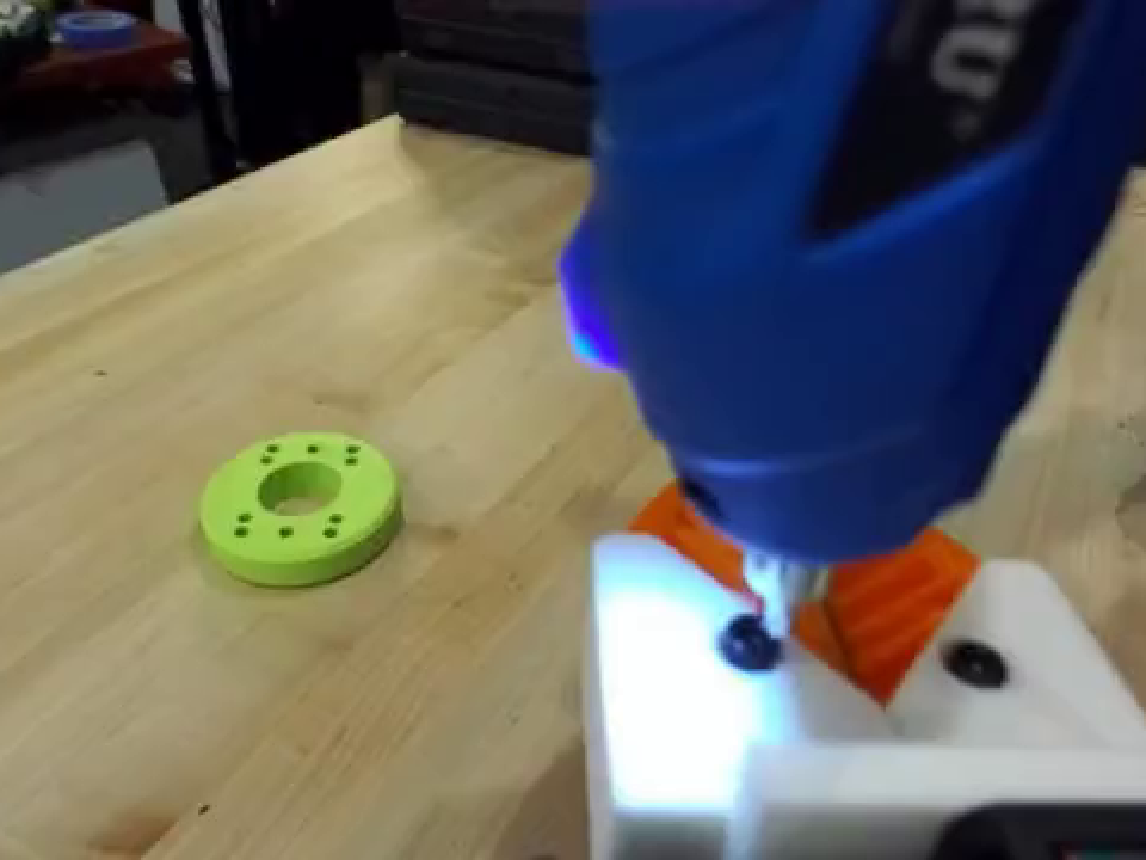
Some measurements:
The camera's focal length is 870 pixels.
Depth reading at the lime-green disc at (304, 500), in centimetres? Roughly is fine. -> 42cm
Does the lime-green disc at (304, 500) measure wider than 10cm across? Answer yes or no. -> No
